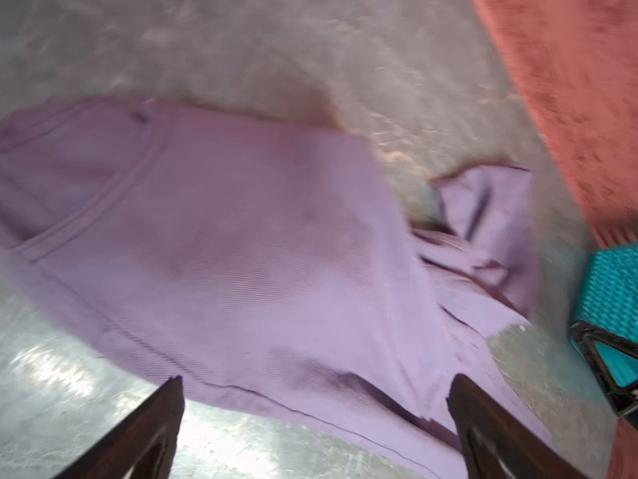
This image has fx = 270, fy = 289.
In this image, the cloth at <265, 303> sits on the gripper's left.
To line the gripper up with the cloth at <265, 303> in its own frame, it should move 0.03 meters left and 0.03 meters down.
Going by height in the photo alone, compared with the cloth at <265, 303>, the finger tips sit lower.
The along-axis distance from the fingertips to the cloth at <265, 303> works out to 0.08 meters.
